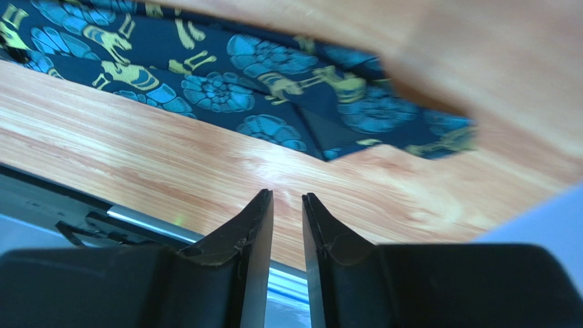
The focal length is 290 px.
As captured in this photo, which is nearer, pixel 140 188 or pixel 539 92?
pixel 539 92

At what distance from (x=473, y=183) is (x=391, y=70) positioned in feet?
0.34

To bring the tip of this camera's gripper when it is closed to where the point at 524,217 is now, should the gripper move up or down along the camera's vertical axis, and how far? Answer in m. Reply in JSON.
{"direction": "down", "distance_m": 0.022}

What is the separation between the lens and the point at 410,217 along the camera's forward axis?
0.24 meters

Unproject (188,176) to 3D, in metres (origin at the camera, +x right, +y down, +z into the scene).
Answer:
(-0.088, 0.012, 0.260)

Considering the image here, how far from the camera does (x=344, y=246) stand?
0.08 m

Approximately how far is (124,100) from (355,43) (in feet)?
0.55

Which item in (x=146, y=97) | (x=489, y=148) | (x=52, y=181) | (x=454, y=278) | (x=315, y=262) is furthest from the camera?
(x=52, y=181)

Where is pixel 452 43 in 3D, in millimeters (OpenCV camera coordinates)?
(78, -57, 137)

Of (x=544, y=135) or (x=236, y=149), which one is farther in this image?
(x=236, y=149)

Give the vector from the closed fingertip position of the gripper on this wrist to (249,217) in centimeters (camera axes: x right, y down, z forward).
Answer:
(-1.3, 0.2, -4.4)

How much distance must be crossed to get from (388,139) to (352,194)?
65 mm

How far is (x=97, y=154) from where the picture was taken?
0.873ft

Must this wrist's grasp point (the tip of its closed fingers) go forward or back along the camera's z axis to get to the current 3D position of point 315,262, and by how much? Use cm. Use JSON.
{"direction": "back", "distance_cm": 7.6}

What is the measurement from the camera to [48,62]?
7.72 inches

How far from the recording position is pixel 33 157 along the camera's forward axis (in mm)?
295

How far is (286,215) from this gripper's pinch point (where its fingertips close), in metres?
0.12

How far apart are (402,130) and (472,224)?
115 millimetres

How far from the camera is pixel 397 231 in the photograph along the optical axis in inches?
9.94

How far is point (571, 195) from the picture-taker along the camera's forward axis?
0.610 ft

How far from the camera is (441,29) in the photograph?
0.441ft

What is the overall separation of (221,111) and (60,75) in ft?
0.39

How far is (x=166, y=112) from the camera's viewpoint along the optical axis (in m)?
0.21

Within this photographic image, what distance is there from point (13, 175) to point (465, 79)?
0.45 m

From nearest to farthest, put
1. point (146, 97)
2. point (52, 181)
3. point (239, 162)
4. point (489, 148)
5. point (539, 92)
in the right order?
point (539, 92)
point (489, 148)
point (146, 97)
point (239, 162)
point (52, 181)

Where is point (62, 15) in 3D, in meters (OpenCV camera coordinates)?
(-0.128, -0.084, 0.166)

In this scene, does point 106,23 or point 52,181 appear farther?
point 52,181
